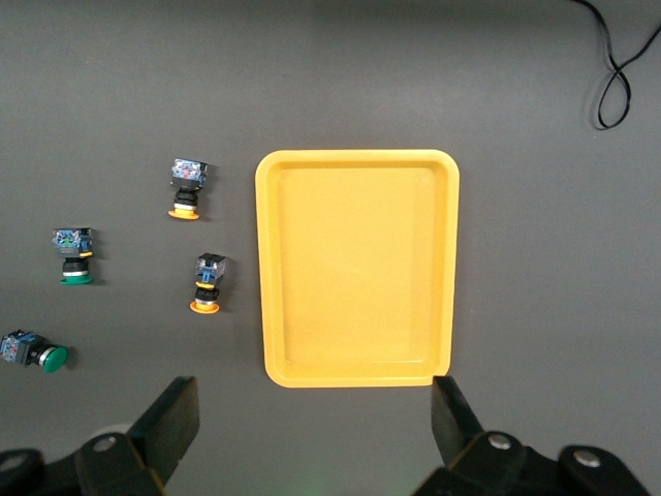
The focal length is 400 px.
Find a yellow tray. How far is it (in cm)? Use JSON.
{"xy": [356, 270], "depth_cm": 56.9}
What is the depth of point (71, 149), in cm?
54.1
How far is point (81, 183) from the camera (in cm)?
55.0
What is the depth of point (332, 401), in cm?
61.2
